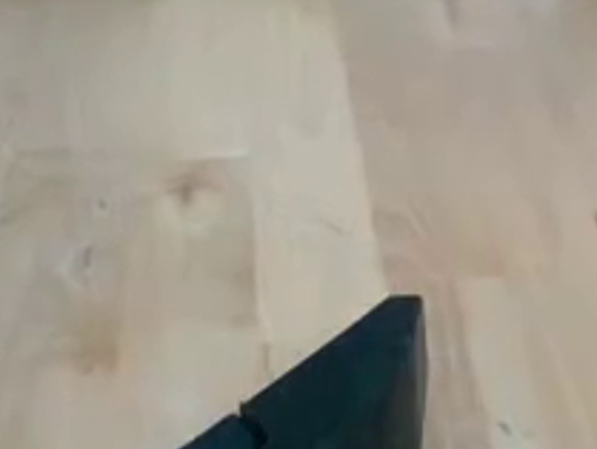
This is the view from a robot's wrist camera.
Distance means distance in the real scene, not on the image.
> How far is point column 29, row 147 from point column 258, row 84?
Close to 10 cm.
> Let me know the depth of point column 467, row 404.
It's 31 cm away.
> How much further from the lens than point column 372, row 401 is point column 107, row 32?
Roughly 39 cm.
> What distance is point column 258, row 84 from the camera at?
Depth: 44 cm.
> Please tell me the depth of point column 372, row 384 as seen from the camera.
Around 8 cm.
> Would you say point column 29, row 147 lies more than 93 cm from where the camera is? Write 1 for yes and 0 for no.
0
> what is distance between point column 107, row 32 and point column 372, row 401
Looks like 41 cm.
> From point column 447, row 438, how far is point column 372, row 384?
~23 cm
